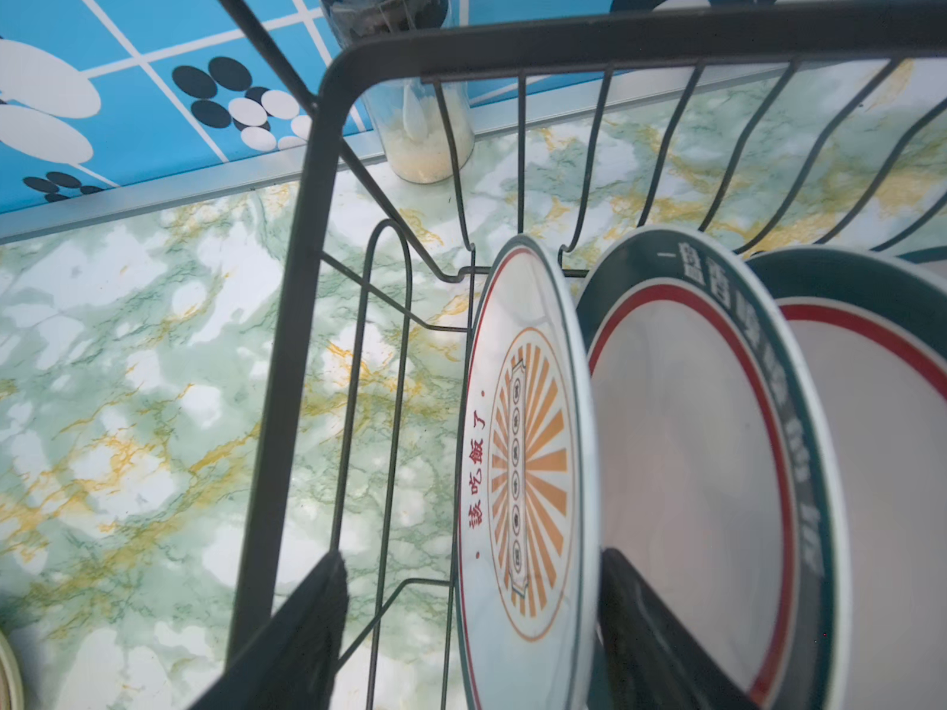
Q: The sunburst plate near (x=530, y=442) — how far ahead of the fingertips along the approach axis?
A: Roughly 4.2 cm.
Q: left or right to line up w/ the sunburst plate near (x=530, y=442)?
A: That's right.
